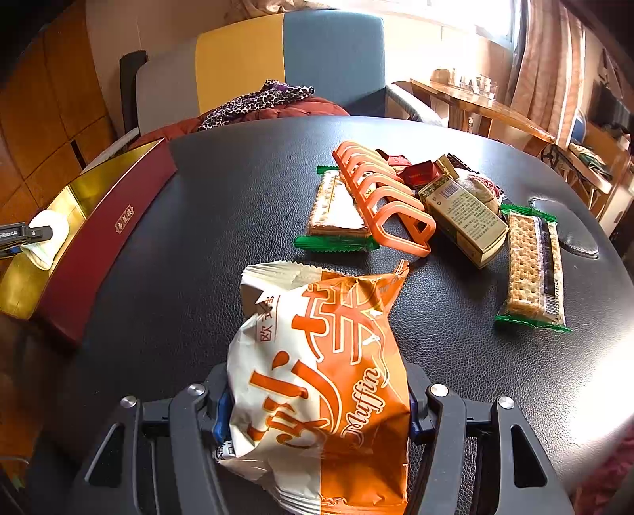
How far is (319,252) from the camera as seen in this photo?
17.1cm

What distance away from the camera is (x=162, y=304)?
149mm

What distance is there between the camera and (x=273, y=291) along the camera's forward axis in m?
0.109

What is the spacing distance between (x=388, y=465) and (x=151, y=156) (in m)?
0.337

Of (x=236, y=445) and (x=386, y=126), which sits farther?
(x=386, y=126)

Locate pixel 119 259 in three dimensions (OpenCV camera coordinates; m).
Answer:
(-0.190, -0.018, 0.179)

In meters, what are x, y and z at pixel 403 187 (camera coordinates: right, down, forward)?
(0.066, -0.069, 0.167)

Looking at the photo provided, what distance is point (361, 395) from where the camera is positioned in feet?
0.225

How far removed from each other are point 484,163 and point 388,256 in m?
0.278

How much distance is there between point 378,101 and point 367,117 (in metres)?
0.533

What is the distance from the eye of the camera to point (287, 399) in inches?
2.60

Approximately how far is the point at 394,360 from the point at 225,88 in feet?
3.523

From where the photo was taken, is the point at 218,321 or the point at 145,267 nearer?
the point at 218,321

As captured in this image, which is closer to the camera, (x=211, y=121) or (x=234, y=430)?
(x=234, y=430)

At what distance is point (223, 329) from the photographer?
0.137m

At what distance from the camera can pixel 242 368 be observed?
2.96 inches

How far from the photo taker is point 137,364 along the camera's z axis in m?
0.121
